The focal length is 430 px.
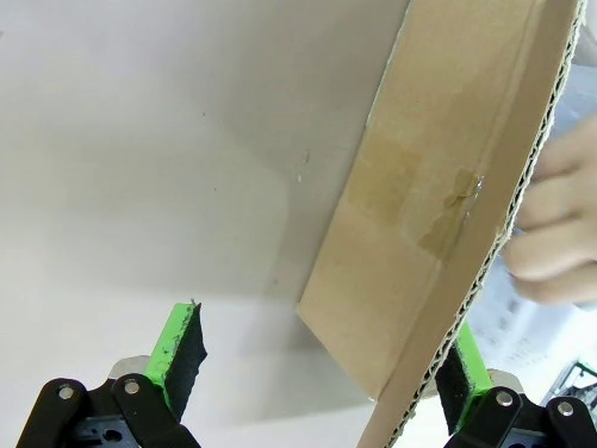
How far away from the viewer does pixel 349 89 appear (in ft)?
0.88

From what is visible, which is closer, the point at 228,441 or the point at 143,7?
the point at 143,7

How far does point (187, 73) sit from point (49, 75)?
74 mm

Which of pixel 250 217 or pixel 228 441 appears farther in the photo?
pixel 228 441

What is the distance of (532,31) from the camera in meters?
0.18

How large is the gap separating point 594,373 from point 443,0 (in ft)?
5.99

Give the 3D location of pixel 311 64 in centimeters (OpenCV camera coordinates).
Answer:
(0.8, -9.6, 24.9)

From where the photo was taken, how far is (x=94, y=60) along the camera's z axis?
0.621 feet

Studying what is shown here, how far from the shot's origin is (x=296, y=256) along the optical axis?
30.4 cm

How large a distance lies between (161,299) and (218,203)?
7.3 cm

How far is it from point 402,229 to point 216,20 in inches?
6.11

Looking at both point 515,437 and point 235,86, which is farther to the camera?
point 235,86

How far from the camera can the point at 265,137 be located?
255 mm

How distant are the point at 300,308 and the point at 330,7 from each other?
0.692 feet

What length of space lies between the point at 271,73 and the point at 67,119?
0.12 meters

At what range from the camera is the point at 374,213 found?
0.872ft

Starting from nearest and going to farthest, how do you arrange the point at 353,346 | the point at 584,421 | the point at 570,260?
1. the point at 584,421
2. the point at 570,260
3. the point at 353,346

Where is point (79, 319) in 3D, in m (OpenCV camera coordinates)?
(-0.136, 0.060, 0.242)

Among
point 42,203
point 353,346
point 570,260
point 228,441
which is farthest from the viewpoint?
point 228,441

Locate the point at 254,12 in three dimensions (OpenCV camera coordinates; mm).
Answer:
(-24, -116, 218)

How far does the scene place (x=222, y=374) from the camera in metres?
0.32

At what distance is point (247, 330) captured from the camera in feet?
1.02

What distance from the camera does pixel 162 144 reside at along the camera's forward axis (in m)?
0.23
